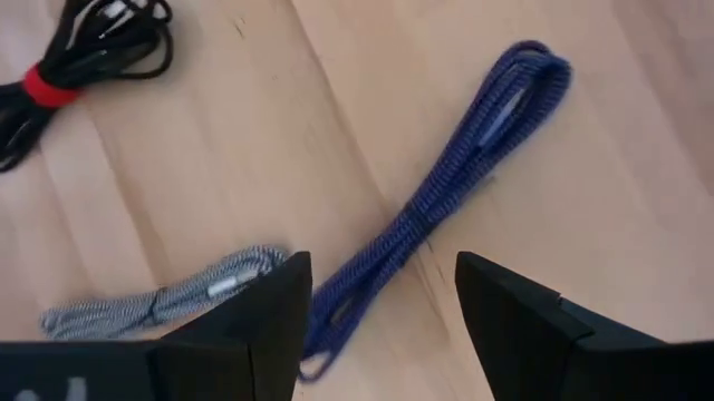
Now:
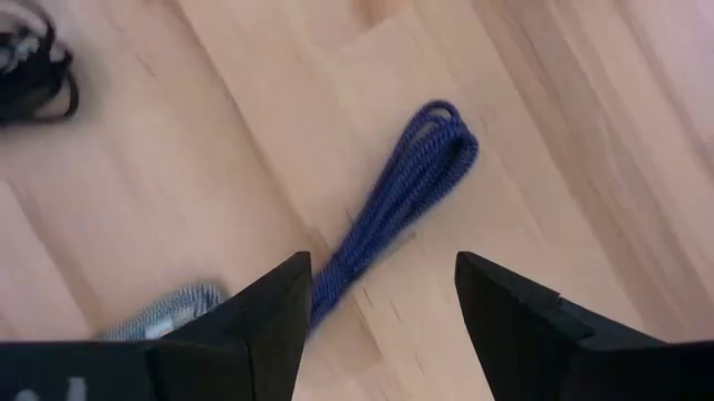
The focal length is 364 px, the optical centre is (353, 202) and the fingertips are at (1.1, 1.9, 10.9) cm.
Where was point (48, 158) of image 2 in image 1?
[138, 115]
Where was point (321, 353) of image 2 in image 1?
[384, 331]
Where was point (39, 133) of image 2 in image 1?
[133, 89]
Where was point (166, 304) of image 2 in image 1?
[229, 263]
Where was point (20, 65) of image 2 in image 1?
[126, 22]
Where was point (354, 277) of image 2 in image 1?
[426, 232]
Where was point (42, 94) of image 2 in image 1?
[142, 50]
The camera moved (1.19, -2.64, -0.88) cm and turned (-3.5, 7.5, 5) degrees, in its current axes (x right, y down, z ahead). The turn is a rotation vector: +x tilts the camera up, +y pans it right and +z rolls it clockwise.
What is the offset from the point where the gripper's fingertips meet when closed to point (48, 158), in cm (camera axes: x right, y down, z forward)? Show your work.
Same point in image 1: (138, 115)
Lens distortion: small
Without the rotation = (138, 115) rotated by (3.5, -7.5, -5) degrees = (55, 105)
Disparity in y = 105 - 158 = -53 px
Pixels from centre = 105 - 202 = -97 px
Depth = (focal length * move down - pixels from centre * move ahead) / disparity = (364 * (-2.64) - (-97) * (-0.88)) / (-53) = (-960.96 - 85.36) / (-53) = -1046.32 / (-53) = 19.7 cm
Right of the camera: about -16.7 cm
Down from the camera: about -2.4 cm
From the fingertips = (right, down, depth) - fingertips = (-16.7, -2.4, 19.7) - (1.1, 1.9, 10.9) = (-17.8, -4.3, 8.8) cm
If I closed now, would that point be between the fingertips? no
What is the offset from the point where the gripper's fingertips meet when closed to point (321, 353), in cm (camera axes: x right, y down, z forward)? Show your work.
Same point in image 1: (384, 331)
Lens distortion: small
Without the rotation = (384, 331) rotated by (3.5, -7.5, -5) degrees = (346, 305)
Disparity in y = 305 - 353 = -48 px
Pixels from centre = 305 - 202 = 103 px
Depth = (focal length * move down - pixels from centre * move ahead) / disparity = (364 * (-2.64) - 103 * (-0.88)) / (-48) = (-960.96 - (-90.64)) / (-48) = -870.32 / (-48) = 18.1 cm
Right of the camera = (x - centre x) * depth / focal length = (321 - 353) * 18.1 / 364 = -1.6 cm
Down from the camera = (y - centre y) * depth / focal length = (353 - 202) * 18.1 / 364 = 7.5 cm
From the fingertips = (right, down, depth) - fingertips = (-1.6, 7.5, 18.1) - (1.1, 1.9, 10.9) = (-2.7, 5.6, 7.2) cm
If I closed now, would that point be between the fingertips? no
